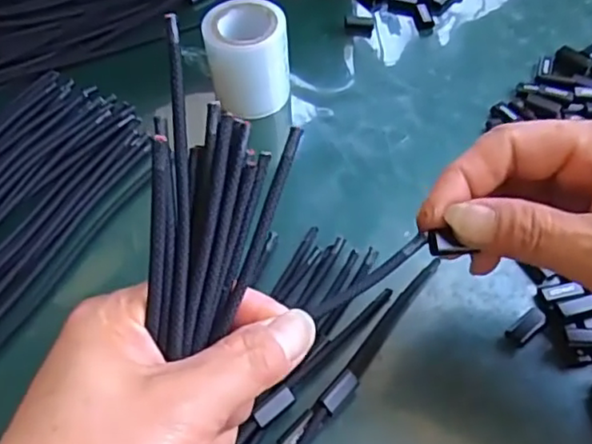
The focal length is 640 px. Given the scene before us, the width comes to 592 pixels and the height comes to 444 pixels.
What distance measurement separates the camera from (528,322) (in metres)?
0.294

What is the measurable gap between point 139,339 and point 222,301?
1.23 inches

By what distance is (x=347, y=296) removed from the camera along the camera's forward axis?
302mm

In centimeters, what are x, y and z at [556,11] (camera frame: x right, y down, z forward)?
(17.4, -14.1, 42.9)

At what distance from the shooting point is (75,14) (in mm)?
409

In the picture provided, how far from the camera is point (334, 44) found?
1.368 ft

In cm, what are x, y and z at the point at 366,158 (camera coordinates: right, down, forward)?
(3.9, -3.5, 35.8)

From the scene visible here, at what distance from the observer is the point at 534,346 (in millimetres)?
288

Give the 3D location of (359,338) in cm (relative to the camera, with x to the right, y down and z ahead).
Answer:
(2.9, 5.3, 29.0)

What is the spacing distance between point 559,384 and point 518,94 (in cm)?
17.7

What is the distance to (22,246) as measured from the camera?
32.4 cm

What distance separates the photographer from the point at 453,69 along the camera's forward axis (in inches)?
15.63

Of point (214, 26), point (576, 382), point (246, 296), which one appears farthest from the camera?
point (214, 26)

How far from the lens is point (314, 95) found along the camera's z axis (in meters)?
0.390

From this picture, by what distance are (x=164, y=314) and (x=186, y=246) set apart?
23mm

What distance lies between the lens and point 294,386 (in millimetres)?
272

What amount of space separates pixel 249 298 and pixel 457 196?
81 millimetres

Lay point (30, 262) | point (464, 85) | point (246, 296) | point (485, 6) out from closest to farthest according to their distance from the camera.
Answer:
point (246, 296) < point (30, 262) < point (464, 85) < point (485, 6)

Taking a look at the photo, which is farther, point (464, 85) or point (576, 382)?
point (464, 85)

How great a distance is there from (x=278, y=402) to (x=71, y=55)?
270mm

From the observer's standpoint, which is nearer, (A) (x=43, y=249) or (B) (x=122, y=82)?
(A) (x=43, y=249)

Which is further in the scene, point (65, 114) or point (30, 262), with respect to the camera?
point (65, 114)

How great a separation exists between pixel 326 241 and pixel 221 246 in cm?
11.7
